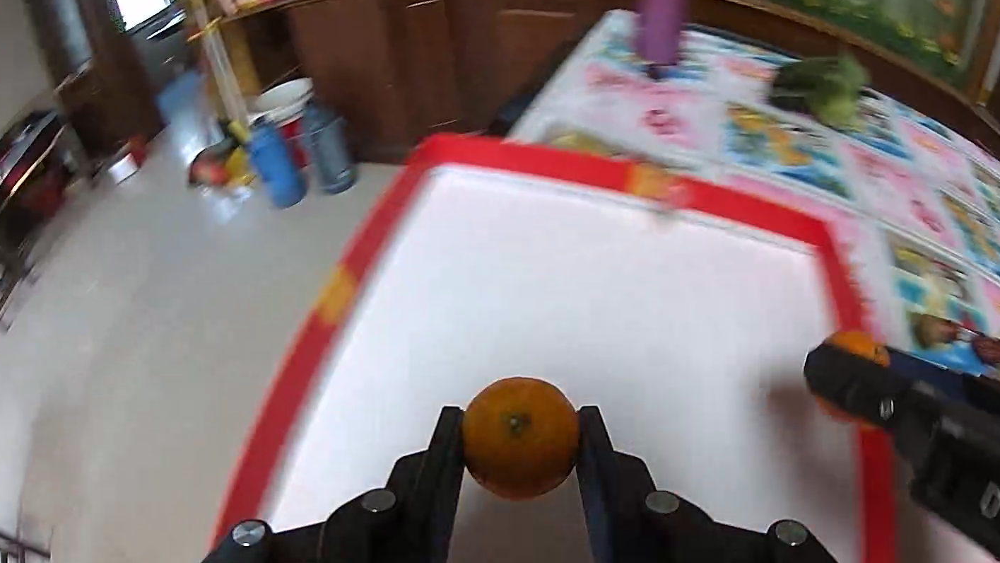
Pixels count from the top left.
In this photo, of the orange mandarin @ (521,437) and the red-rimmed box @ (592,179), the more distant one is the red-rimmed box.
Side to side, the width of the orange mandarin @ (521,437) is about thirty millimetres.
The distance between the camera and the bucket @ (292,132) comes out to one thousand three hundred seventy-five millimetres.
